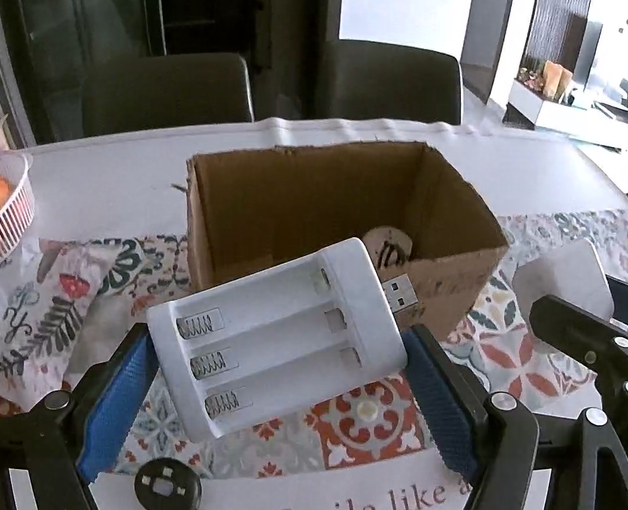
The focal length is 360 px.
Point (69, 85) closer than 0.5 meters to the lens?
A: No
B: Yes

A

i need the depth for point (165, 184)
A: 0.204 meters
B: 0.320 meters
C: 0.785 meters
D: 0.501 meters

D

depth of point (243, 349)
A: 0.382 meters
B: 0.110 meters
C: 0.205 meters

B

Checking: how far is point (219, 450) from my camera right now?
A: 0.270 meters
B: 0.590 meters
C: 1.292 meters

A

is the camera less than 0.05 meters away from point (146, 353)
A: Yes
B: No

B

